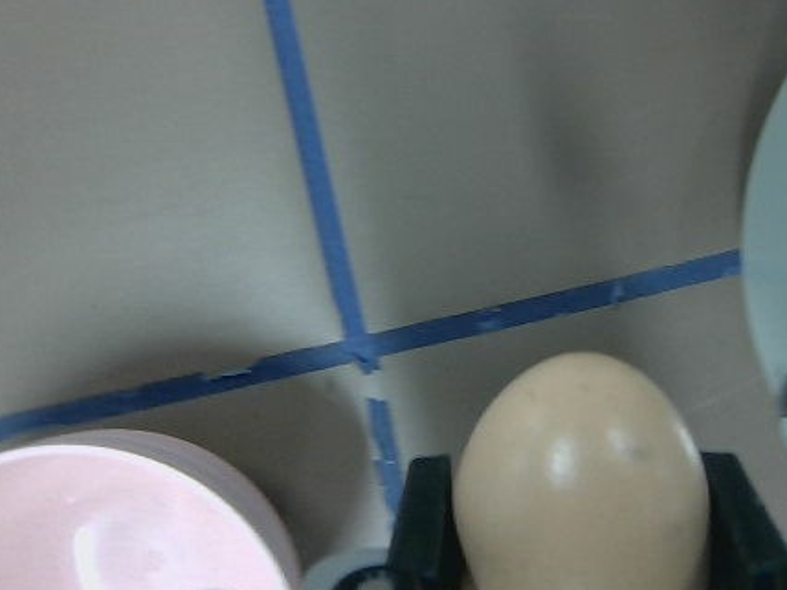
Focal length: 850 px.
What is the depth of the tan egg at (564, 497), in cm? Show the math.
Real size ≈ 4.1 cm
Edge pixels: (454, 497), (707, 497)
Apparent size = 707 - 454 = 253 px
Depth = focal length × real size / apparent size = 850 × 4.1 / 253 = 13.8 cm
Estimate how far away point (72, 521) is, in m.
0.334
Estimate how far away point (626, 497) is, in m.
0.131
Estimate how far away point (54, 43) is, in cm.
32.5
